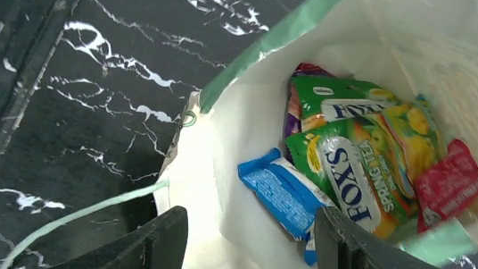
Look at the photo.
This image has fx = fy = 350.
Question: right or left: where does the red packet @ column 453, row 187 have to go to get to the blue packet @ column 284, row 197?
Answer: Left

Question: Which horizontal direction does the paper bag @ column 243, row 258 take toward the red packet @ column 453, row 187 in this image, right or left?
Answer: Right

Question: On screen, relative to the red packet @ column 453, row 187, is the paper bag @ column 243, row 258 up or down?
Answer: Down

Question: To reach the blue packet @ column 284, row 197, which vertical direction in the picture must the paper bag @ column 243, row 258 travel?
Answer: Up

